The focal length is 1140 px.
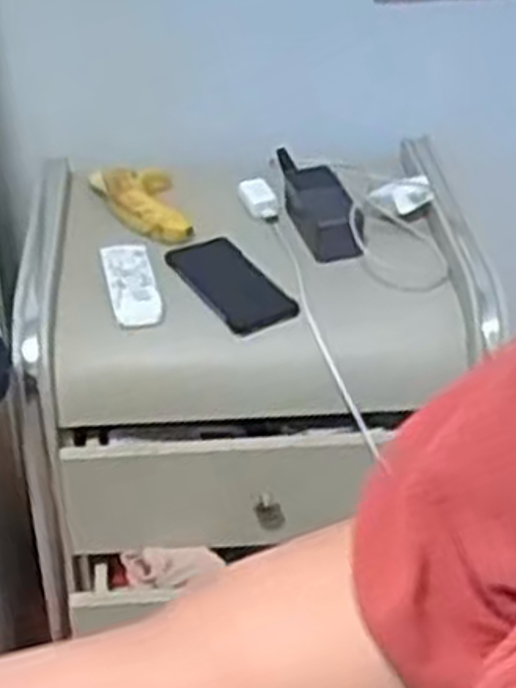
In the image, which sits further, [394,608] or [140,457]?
[140,457]

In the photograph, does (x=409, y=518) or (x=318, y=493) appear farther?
(x=318, y=493)

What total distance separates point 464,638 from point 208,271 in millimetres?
825

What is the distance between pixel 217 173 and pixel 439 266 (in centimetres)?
34.0

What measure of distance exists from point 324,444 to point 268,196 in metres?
0.313

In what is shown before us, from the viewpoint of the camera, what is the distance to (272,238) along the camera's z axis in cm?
128.6

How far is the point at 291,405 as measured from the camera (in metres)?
1.156

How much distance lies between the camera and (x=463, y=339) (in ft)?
3.876

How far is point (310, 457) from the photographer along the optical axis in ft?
3.695

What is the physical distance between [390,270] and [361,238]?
4.7 cm

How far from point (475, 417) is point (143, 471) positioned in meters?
0.747

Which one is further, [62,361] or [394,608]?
[62,361]

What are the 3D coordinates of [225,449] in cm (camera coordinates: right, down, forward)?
(-3.2, 10.2, 110.6)

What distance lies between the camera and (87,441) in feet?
3.675

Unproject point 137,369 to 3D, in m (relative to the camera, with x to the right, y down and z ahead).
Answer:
(-0.121, 0.025, 1.146)

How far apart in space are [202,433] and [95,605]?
0.650 ft

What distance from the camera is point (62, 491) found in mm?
1081

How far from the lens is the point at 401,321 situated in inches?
46.48

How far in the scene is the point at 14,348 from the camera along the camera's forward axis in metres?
1.105

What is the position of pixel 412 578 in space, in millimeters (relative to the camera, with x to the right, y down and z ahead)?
(53, 80, 395)

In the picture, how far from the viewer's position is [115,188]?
1.287 metres
